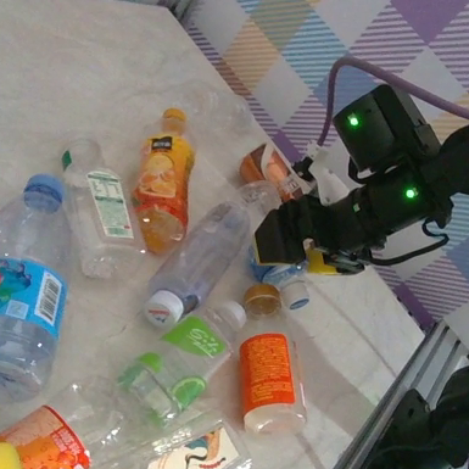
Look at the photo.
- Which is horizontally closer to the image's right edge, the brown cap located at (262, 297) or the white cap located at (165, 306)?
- the brown cap
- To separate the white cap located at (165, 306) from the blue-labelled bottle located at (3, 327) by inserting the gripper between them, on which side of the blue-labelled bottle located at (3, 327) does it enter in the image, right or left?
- right
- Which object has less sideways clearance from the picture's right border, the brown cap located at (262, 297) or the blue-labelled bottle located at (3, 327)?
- the brown cap
